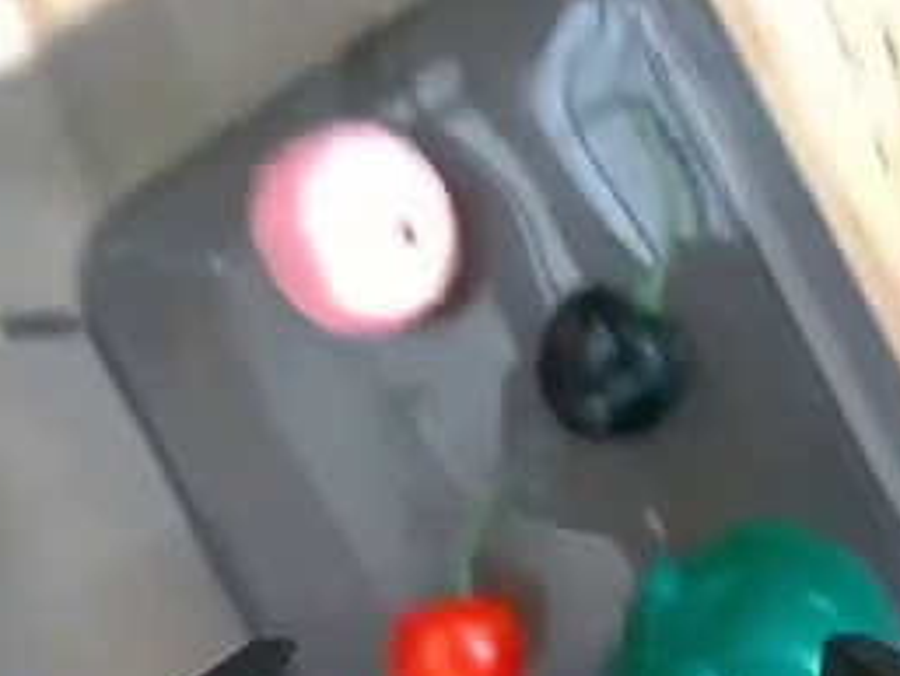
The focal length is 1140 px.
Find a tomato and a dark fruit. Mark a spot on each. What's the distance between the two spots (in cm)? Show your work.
Tomato: pixel (457, 639), depth ~ 20.4 cm
Dark fruit: pixel (611, 345), depth ~ 18.2 cm
Difference across the image ~ 5.6 cm
Depth difference = 20.4 - 18.2 = 2.2 cm
Distance = sqrt(difference across the image**2 + depth difference**2) = sqrt(5.6**2 + 2.2**2) = 6.0 cm
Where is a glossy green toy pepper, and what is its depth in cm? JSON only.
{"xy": [744, 611], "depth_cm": 18.3}
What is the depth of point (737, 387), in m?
0.197
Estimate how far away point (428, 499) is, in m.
0.212
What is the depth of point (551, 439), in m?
0.206
